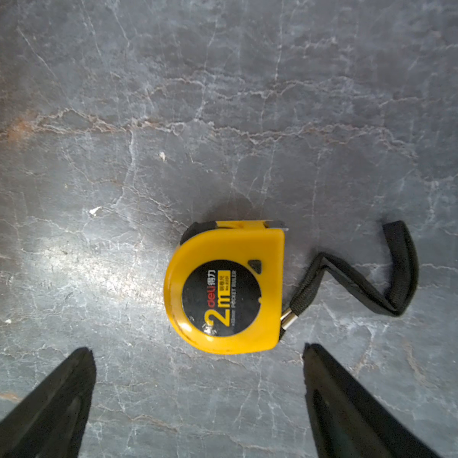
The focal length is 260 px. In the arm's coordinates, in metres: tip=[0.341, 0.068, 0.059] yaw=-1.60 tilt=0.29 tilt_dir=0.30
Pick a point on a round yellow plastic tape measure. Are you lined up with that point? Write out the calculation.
Round yellow plastic tape measure: at (223, 285)
Where the gripper would land: (203, 328)
Offset right in the picture ≈ 0.008 m
Offset up in the picture ≈ 0.020 m
Picture right, in the arm's axes = (cos(yaw), sin(yaw)) = (cos(-1.60), sin(-1.60)) = (-0.029, -1.000)
Picture up, in the arm's axes = (-sin(yaw), cos(yaw)) = (1.000, -0.029)
Move = offset right × picture right + offset up × picture up = 0.008 × (-0.029, -1.000) + 0.020 × (1.000, -0.029) = (0.020, -0.009) m
Target = tip + move = (0.341, 0.068) + (0.020, -0.009) = (0.361, 0.059) m
Length of the move = √(0.020² + (-0.009)²) = 0.022 m
Lined up (within 0.02 m)? 0.022 ≥ 0.02, so no
